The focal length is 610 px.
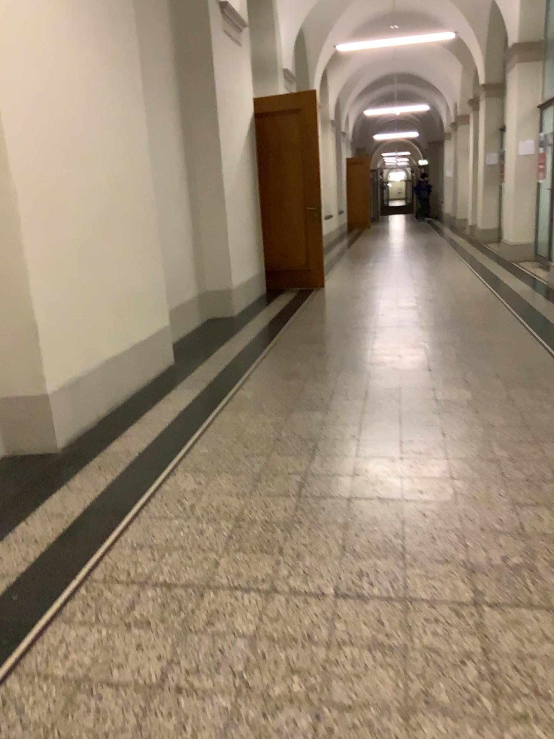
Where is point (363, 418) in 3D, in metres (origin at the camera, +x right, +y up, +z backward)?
(0.47, -0.30, -3.26)

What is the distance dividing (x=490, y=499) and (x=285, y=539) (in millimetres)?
815

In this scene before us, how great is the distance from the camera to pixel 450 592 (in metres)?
1.80

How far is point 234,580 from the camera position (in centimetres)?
193

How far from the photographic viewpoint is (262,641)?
1.65 meters

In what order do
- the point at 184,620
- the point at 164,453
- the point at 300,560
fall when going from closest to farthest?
1. the point at 184,620
2. the point at 300,560
3. the point at 164,453

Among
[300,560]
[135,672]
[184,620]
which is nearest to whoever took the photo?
[135,672]

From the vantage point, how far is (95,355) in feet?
11.2

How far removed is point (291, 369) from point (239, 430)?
1.08 m

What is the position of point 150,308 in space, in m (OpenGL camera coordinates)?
(-0.86, 0.36, -4.21)

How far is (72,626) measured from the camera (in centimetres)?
176

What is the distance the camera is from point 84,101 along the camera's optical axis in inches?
128

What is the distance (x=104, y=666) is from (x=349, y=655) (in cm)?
64

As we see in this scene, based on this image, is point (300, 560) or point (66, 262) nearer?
point (300, 560)

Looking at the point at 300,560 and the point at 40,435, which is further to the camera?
the point at 40,435

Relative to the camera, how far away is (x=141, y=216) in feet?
13.3

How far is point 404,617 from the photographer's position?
5.59 feet

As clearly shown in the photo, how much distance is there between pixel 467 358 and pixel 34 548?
3045 millimetres

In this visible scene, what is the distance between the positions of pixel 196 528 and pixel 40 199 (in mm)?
1705

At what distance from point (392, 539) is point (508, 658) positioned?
1.99 ft

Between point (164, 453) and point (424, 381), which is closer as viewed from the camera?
point (164, 453)

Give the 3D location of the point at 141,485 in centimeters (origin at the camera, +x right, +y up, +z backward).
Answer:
(-58, -53, -264)

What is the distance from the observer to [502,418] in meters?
3.12
